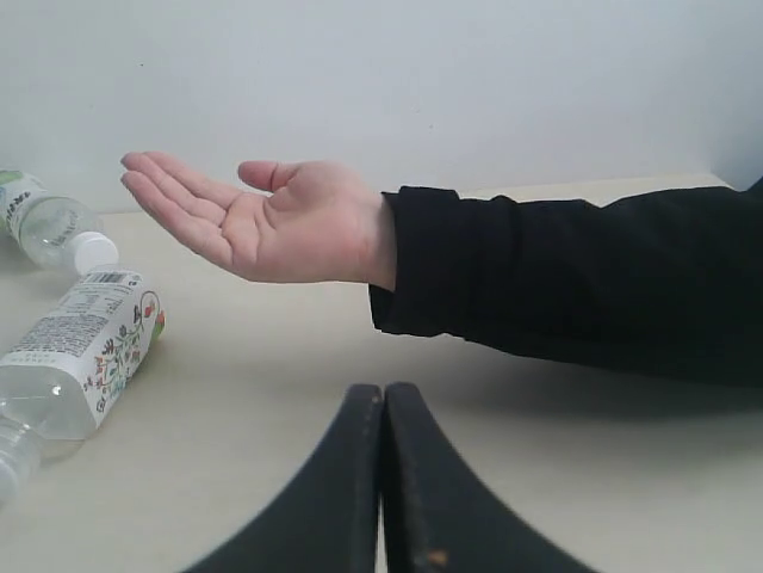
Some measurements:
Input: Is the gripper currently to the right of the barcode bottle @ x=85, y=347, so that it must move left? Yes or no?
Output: Yes.
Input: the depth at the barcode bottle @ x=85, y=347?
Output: 14.6 inches.
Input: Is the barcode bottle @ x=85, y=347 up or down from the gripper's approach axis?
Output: Down.
